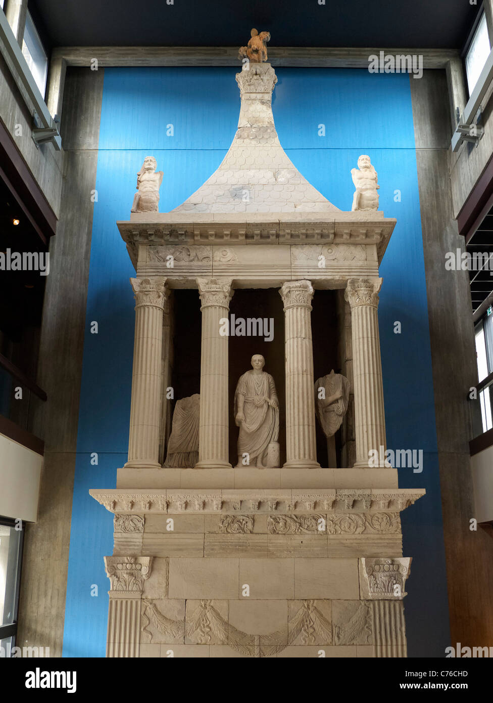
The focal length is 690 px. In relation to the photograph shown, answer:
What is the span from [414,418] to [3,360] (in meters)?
10.8

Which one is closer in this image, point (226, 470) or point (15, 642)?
point (226, 470)

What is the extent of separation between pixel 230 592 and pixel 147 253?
25.3 ft

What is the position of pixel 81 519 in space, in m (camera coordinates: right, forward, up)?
(-4.33, 18.12, -4.41)

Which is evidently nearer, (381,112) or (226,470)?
(226,470)

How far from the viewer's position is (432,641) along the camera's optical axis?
676 inches

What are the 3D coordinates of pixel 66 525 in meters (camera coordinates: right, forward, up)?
(-4.74, 18.16, -4.58)

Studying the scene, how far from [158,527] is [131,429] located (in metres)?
2.22

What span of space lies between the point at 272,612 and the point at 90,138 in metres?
15.1

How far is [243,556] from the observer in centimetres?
1385

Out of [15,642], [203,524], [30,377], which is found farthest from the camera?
[30,377]

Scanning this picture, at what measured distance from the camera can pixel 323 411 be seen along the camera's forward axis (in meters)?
16.4

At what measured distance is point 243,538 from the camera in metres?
14.0

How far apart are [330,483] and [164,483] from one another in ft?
11.3

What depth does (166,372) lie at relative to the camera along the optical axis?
1677cm

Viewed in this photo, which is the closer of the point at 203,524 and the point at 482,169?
the point at 203,524

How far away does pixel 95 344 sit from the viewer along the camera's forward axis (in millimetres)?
19625

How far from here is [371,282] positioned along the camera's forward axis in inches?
622

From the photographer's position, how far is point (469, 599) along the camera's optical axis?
17.5m

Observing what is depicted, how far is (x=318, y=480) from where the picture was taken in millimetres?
14297

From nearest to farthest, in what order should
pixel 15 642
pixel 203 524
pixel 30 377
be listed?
pixel 203 524 → pixel 15 642 → pixel 30 377

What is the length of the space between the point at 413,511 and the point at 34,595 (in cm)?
1002

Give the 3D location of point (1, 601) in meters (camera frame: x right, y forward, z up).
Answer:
(-5.92, 16.69, -6.04)
